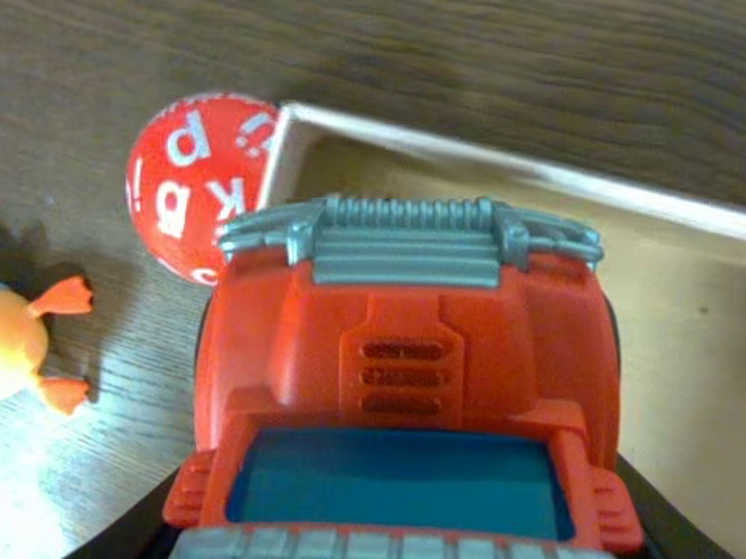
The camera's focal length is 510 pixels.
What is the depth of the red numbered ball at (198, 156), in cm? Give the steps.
Real size ≈ 5.6 cm
Edge pixels: (173, 270), (212, 93)
Size in pixels = √((212 - 173)² + (270 - 93)²) = 181 px
Distance from the camera = focal length · real size / size in pixels = 510 · 5.6 / 181 = 15.8 cm
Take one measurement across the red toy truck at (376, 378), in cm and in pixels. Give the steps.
Real size ≈ 6.3 cm
Edge pixels: (196, 378), (619, 378)
Size in pixels = 619 - 196 = 423 px
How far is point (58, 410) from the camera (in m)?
0.230
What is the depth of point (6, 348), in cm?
20.7
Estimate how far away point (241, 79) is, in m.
0.205
